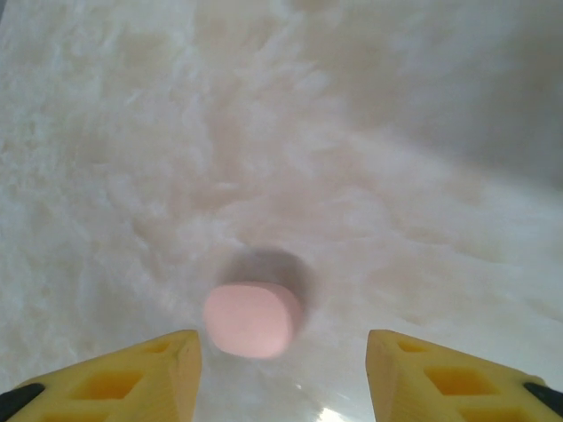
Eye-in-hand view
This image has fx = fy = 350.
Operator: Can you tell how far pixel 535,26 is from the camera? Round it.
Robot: 17 centimeters
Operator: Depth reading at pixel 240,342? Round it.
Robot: 20 centimeters
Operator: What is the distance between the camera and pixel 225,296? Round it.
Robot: 20 centimeters
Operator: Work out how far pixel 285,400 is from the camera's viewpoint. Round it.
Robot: 21 centimeters
